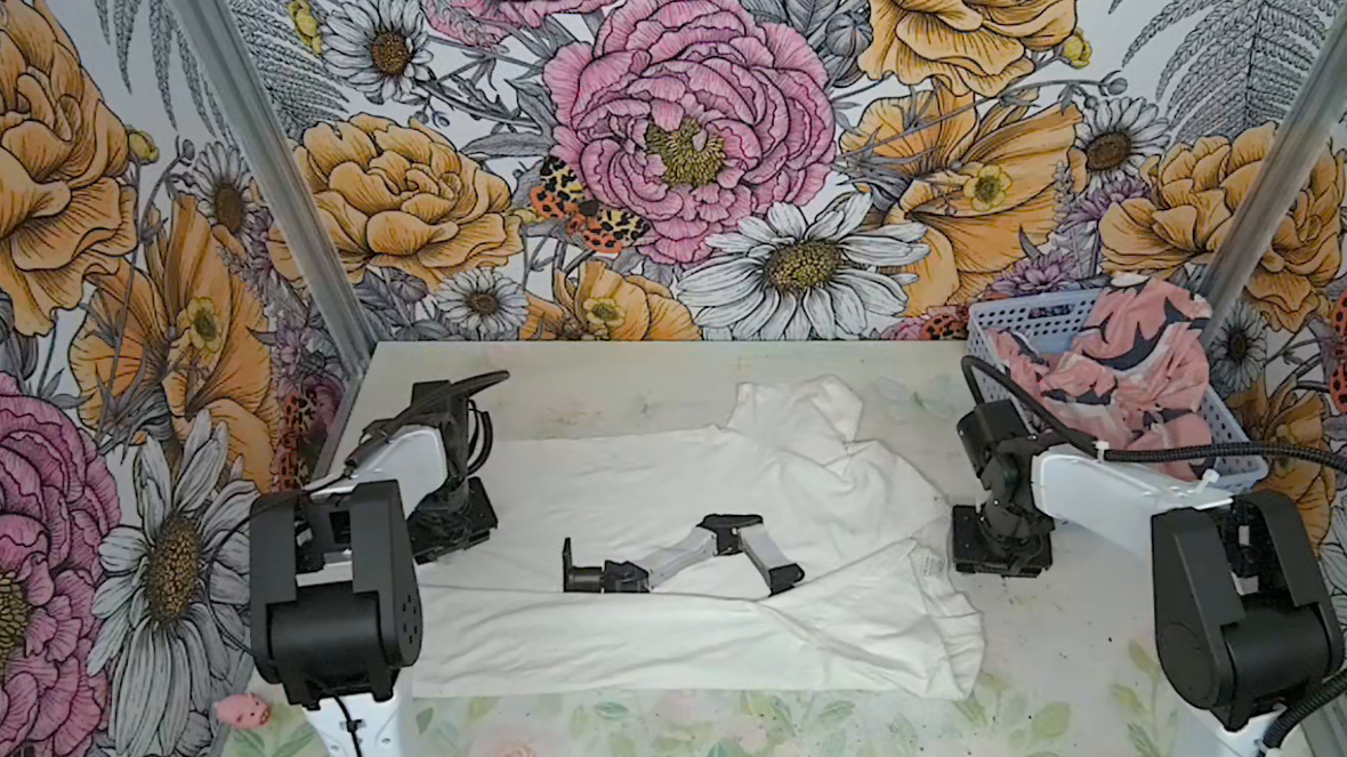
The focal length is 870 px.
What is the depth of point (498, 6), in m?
0.91
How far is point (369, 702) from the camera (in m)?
0.58
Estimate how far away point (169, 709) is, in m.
0.86
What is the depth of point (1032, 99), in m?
1.00
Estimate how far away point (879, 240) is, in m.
1.15
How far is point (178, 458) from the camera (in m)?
0.87
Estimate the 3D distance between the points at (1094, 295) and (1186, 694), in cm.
76.1
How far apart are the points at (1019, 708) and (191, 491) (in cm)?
88.8
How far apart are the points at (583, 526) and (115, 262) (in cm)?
52.8
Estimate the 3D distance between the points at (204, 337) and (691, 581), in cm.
58.4
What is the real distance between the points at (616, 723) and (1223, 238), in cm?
97.4
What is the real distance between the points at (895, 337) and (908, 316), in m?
0.04
